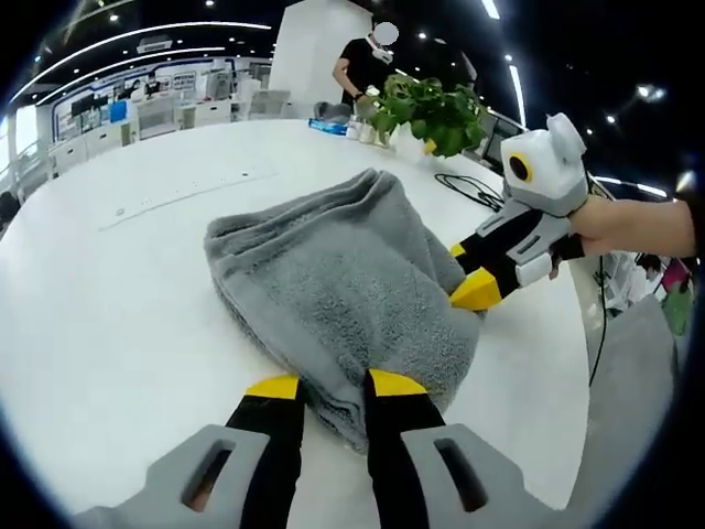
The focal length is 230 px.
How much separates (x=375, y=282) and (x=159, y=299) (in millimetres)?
162

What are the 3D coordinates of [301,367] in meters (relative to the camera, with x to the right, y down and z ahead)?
(-0.021, 0.048, 0.105)

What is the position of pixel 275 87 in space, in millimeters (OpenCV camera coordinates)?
(-967, -2550, 2464)

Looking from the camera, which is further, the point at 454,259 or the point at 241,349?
the point at 454,259

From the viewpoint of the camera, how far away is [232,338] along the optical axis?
13.5 centimetres

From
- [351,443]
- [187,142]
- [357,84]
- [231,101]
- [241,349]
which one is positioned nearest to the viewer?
[351,443]

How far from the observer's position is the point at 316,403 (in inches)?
4.14

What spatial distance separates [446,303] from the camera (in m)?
0.16

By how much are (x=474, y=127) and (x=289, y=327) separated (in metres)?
0.69

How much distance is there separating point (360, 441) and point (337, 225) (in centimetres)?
14.1

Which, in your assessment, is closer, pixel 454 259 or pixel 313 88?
pixel 454 259

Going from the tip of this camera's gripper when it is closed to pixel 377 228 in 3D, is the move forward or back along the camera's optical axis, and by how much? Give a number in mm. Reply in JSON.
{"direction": "forward", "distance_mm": 52}

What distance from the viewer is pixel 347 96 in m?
1.26

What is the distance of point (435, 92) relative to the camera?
46.5 centimetres

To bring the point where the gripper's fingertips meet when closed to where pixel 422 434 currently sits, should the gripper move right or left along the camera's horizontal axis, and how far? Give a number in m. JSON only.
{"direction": "right", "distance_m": 0.027}

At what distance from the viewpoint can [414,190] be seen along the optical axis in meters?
0.43

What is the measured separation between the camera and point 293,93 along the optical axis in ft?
7.73

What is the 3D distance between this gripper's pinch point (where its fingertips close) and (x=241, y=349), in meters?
0.06

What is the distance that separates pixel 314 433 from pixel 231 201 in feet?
0.86

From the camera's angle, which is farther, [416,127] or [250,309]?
[416,127]

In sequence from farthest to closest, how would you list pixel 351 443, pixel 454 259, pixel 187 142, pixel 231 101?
pixel 231 101 > pixel 187 142 > pixel 454 259 > pixel 351 443

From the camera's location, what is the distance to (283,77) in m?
2.34

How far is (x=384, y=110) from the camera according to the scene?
552 mm

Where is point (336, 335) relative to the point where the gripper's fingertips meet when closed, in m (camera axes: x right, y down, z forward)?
(-0.002, -0.015, -0.005)

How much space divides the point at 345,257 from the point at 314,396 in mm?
87

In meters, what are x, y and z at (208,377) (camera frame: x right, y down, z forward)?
(-0.081, 0.065, 0.111)

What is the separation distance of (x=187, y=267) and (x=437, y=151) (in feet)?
2.10
